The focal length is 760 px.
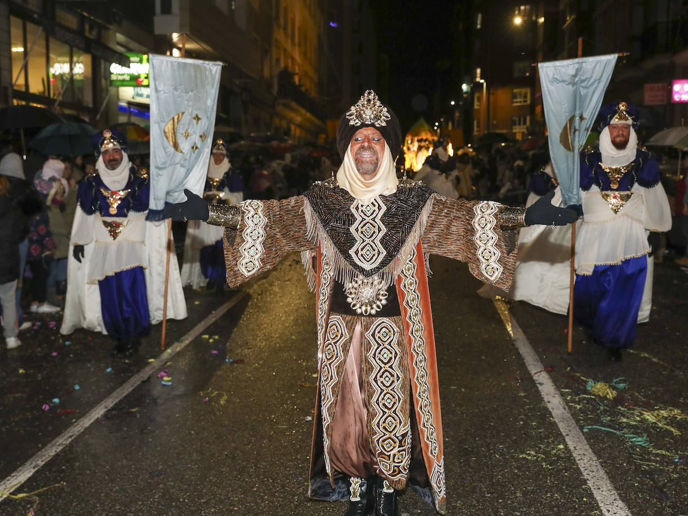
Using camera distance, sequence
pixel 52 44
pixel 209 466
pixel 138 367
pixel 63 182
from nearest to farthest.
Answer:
pixel 209 466 < pixel 138 367 < pixel 63 182 < pixel 52 44

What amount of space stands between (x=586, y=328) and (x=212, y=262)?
526cm

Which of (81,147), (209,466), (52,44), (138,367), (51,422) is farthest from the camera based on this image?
(52,44)

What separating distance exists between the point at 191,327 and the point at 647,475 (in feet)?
18.1

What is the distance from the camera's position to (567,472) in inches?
182

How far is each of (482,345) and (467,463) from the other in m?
3.16

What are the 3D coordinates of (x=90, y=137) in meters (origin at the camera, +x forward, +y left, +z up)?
(12.34, 4.16, 1.97)

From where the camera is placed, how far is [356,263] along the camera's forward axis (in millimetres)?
3804

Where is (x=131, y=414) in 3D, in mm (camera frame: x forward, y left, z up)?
(5765, 1629, -1196)

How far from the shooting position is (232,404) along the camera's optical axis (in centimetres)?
599

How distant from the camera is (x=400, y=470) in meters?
3.79

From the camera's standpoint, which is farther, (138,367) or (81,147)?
(81,147)

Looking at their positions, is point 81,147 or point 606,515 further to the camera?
point 81,147

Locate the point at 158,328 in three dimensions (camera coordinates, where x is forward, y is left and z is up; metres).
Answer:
(8.66, 2.14, -0.81)

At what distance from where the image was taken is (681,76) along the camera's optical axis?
2843cm

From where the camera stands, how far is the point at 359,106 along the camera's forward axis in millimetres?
3902

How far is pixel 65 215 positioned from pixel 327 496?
281 inches

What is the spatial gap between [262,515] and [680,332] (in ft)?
19.9

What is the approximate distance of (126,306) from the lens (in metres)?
7.44

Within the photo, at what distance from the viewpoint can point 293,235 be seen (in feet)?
13.2

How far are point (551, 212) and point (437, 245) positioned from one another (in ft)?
2.04

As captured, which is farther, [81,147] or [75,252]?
[81,147]

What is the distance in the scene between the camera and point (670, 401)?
601 cm
